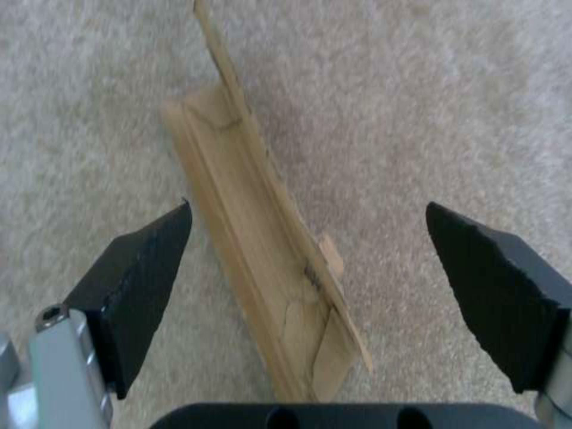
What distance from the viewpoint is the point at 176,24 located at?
25.1 cm

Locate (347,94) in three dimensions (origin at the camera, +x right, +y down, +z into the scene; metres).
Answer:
(0.055, -0.079, 0.255)

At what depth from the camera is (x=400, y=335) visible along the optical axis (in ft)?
0.725

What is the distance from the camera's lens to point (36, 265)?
0.678 feet

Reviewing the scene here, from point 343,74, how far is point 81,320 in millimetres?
242

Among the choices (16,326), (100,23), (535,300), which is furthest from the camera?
(100,23)

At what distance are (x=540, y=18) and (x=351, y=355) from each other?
0.325m

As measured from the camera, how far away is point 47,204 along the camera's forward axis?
21.5 cm

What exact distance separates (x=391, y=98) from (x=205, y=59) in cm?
16.5

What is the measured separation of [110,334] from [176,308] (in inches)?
5.75

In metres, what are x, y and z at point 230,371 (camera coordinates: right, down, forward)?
(-0.040, 0.085, 0.206)

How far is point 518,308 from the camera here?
7.9 centimetres

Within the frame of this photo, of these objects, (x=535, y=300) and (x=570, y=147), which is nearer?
(x=535, y=300)

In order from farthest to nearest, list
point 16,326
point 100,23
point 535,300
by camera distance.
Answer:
point 100,23, point 16,326, point 535,300

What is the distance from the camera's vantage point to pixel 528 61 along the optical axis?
0.932ft

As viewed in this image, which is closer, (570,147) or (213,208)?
(213,208)

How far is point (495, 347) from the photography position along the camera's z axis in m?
0.087

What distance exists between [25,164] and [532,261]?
0.303m

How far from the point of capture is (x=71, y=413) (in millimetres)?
56

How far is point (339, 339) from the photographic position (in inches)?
8.20

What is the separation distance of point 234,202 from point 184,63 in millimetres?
107

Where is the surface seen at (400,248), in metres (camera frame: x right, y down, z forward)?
(0.093, 0.021, 0.234)
